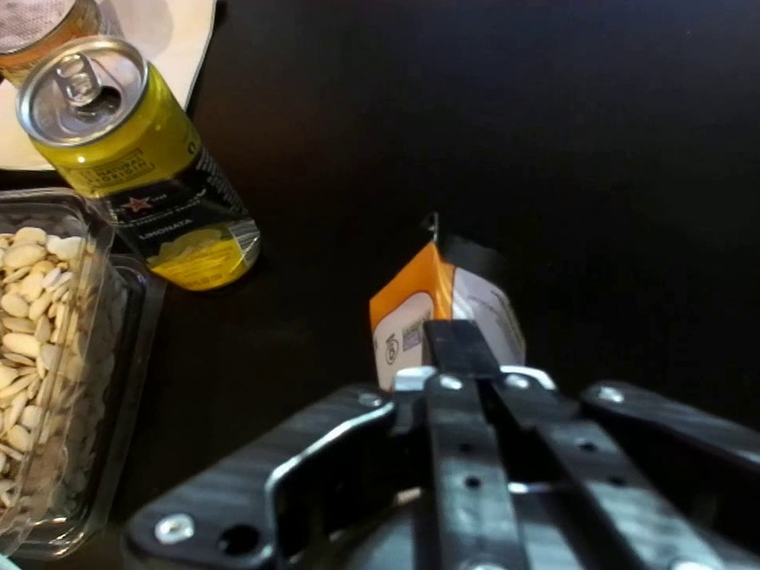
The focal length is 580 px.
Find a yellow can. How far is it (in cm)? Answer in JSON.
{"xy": [155, 169], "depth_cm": 24.9}
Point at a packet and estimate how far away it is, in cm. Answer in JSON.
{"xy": [488, 304], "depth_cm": 18.3}
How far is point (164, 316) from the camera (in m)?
0.36
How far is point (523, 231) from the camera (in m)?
0.33
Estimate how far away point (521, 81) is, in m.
0.37
